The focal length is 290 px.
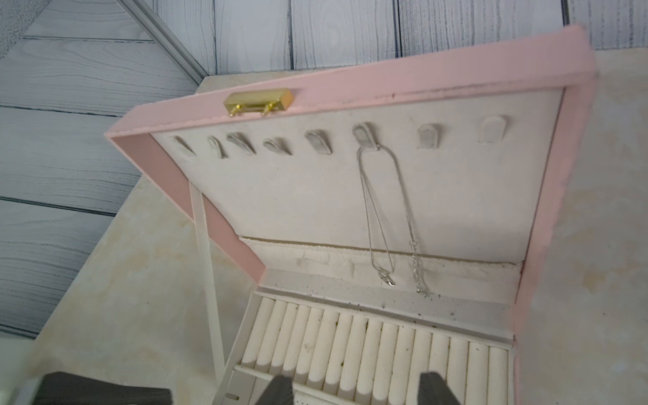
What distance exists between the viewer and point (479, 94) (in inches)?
3.81

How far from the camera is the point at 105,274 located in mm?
533

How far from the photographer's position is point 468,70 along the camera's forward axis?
10.0cm

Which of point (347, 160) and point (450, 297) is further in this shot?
point (450, 297)

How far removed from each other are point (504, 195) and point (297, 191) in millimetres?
120

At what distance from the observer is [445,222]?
0.164m

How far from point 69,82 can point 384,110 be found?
0.697 meters

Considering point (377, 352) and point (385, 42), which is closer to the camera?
point (377, 352)

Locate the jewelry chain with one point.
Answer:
(380,266)

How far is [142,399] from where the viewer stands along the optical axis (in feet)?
0.794

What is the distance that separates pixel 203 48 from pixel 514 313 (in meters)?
0.695

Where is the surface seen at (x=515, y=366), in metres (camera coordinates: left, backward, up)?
(-0.134, -0.189, -0.107)

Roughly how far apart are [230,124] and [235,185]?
5.8 cm

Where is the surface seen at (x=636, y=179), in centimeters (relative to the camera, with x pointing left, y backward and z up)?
(-29.8, -24.9, 2.1)

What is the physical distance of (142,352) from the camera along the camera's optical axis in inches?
16.58

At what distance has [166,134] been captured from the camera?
19.4 centimetres

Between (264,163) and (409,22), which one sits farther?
(409,22)

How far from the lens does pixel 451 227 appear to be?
0.165 metres
